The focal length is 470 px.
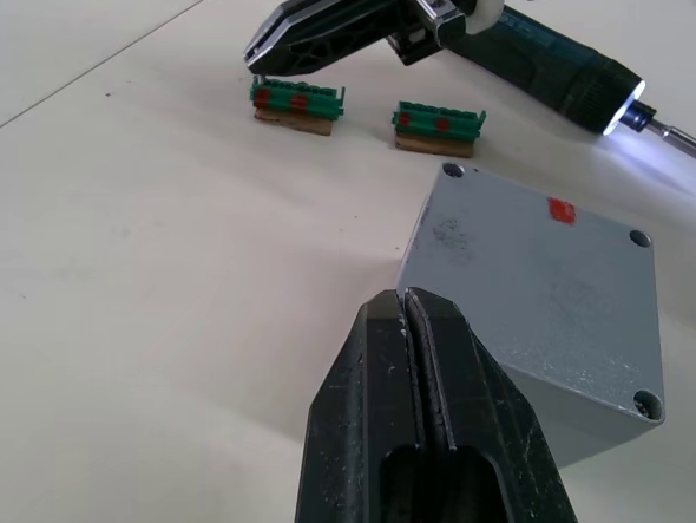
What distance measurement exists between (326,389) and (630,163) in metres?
0.28

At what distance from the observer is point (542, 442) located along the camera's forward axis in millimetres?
61

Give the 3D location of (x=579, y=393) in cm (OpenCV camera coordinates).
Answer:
(6.0, 3.4, 11.8)

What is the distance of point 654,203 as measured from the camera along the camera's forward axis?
0.26 m

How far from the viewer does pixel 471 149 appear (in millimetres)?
255

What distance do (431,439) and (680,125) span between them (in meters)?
0.34

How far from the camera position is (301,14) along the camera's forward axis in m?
0.21

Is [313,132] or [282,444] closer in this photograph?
[282,444]

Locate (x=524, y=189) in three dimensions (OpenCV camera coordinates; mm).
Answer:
(63, -26, 165)

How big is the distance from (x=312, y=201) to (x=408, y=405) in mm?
169

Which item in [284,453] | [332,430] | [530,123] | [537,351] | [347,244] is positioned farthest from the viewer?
[530,123]

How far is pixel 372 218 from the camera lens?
221 millimetres

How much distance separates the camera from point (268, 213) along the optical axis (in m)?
0.21

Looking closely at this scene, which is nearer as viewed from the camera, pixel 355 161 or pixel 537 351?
pixel 537 351

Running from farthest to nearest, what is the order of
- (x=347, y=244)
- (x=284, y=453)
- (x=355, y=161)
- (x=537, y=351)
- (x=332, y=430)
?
(x=355, y=161), (x=347, y=244), (x=284, y=453), (x=537, y=351), (x=332, y=430)

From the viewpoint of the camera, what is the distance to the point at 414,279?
0.440 feet

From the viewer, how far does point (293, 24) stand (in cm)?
21.1

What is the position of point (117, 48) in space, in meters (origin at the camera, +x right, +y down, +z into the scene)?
(-0.135, -0.125, 0.274)

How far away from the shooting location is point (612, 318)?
134 millimetres

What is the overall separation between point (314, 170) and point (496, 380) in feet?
0.60

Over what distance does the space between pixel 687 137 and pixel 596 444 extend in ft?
0.75

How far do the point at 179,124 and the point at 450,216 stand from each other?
0.16 meters

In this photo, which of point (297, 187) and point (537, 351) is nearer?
point (537, 351)
